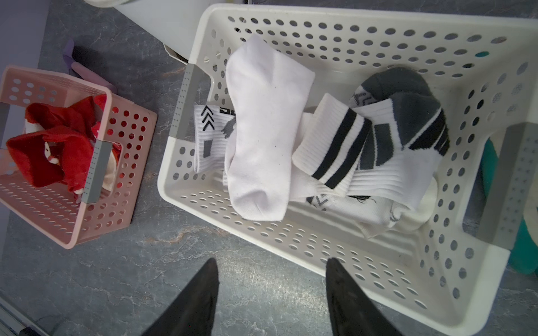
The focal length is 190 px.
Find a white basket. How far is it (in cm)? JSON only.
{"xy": [432, 273], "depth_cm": 17.0}
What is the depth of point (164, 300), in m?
0.294
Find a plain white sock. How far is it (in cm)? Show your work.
Pixel: (269, 83)
Endpoints: (240, 214), (275, 50)
Size in pixels = sqrt((275 - 240)^2 + (214 - 50)^2) = 168 px
Actual size: about 15.9 cm
Distance = focal length * actual size / size in pixels = 190 * 15.9 / 168 = 18.0 cm
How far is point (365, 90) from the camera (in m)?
0.195
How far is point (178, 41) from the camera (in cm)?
24.6
